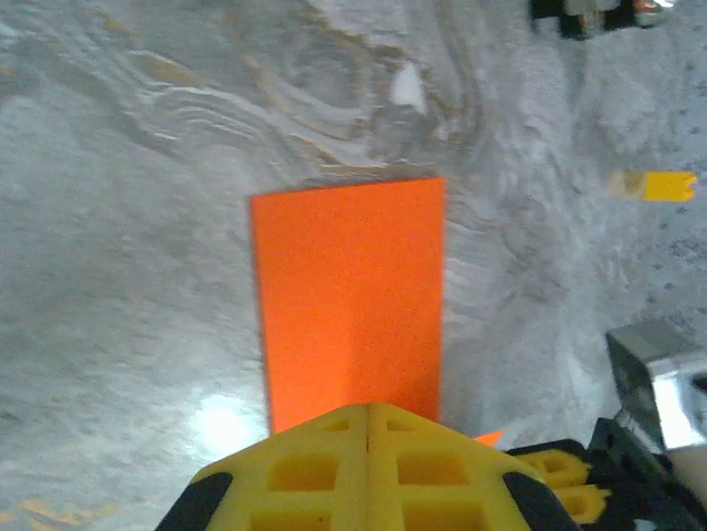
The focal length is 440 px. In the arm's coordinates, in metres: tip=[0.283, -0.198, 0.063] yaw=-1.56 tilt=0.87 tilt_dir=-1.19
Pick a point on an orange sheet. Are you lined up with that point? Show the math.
Orange sheet: at (349, 254)
Spot straight below the gripper: (235, 365)
Error right in the image ≈ 0.045 m
Error up in the image ≈ 0.029 m
Image right, in the arm's axes = (cos(yaw), sin(yaw)) = (cos(-1.56), sin(-1.56)) = (0.011, -1.000)
Image up, in the arm's axes = (-sin(yaw), cos(yaw)) = (1.000, 0.011)
Move = error right * image right + error up * image up = 0.045 * (0.011, -1.000) + 0.029 * (1.000, 0.011) = (0.029, -0.045) m
Goal = tip + move = (0.283, -0.198) + (0.029, -0.045) = (0.312, -0.243) m
Length of the move = sqrt(0.029^2 + (-0.045)^2) = 0.054 m
Lined up (within 0.02 m)? 0.054 >= 0.02, so no
